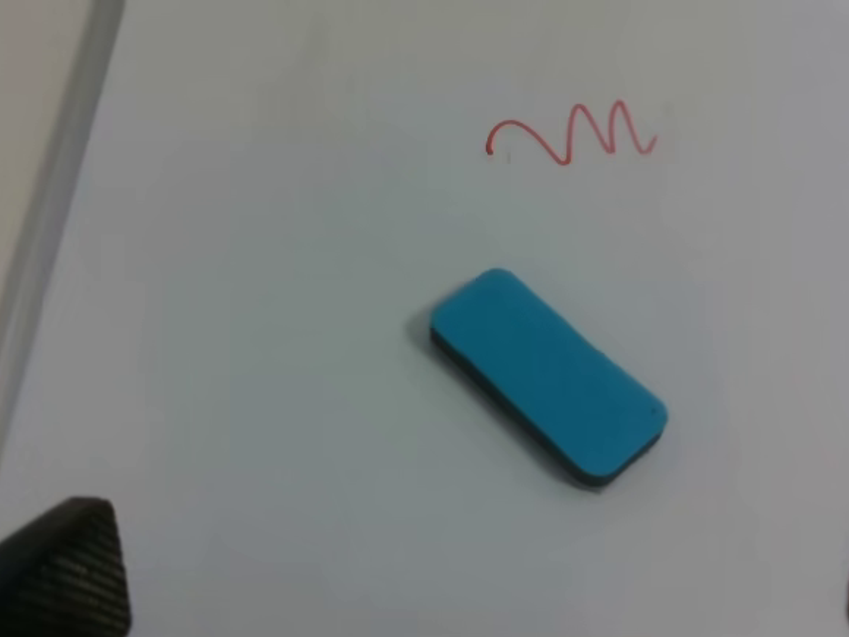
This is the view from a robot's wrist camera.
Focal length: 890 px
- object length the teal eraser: 11.0 centimeters
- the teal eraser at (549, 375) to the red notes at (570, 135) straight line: 15.9 centimeters
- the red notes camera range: 47.5 centimeters
